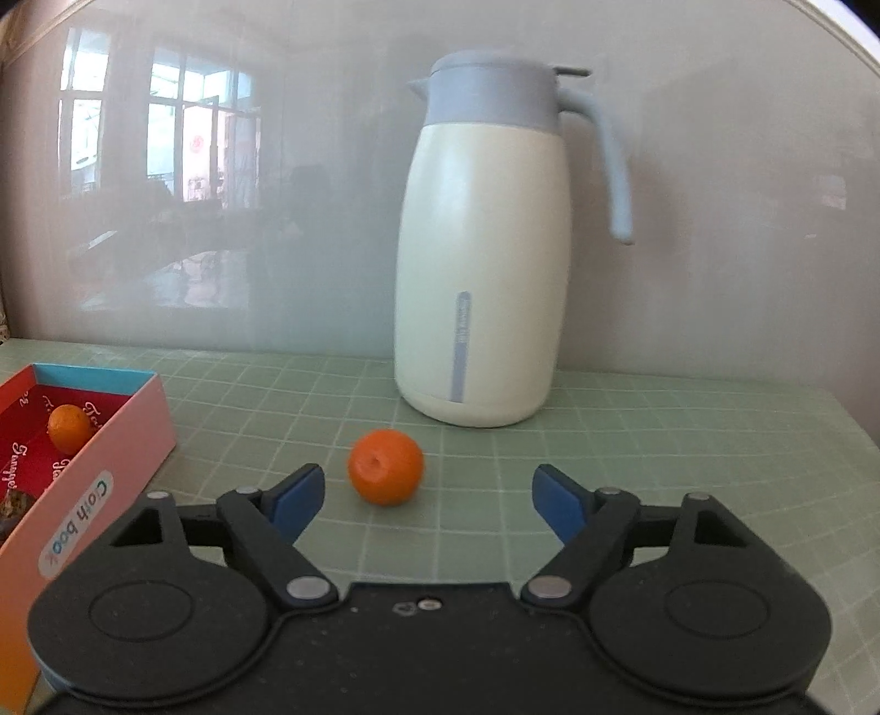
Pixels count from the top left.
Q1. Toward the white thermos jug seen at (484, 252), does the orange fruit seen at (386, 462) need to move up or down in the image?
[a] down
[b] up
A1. b

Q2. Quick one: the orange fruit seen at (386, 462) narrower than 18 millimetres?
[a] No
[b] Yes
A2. a

